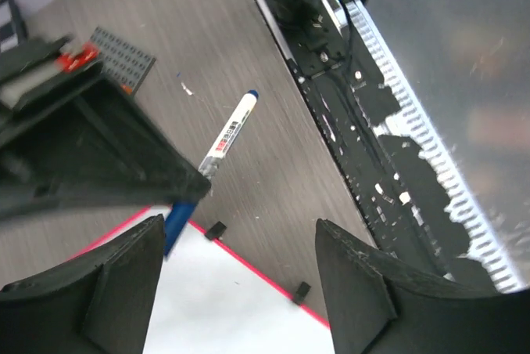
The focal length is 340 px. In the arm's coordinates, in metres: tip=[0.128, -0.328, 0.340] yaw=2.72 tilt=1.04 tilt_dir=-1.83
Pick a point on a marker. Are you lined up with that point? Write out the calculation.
Marker: at (181, 212)
Going straight down, the gripper lands at: (306, 230)
Error right in the picture ~ -0.048 m
Error up in the picture ~ 0.008 m
Picture right, in the arm's axes = (cos(yaw), sin(yaw)) = (cos(2.72), sin(2.72)) = (-0.912, 0.409)
Picture up, in the arm's axes = (-sin(yaw), cos(yaw)) = (-0.409, -0.912)
Move = error right * picture right + error up * picture up = -0.048 * (-0.912, 0.409) + 0.008 * (-0.409, -0.912) = (0.041, -0.027) m
New position = tip + move = (0.128, -0.328) + (0.041, -0.027) = (0.169, -0.355) m
Length of the move = sqrt(0.041**2 + (-0.027)**2) = 0.049 m
Lined up (within 0.02 m)? 0.049 >= 0.02, so no
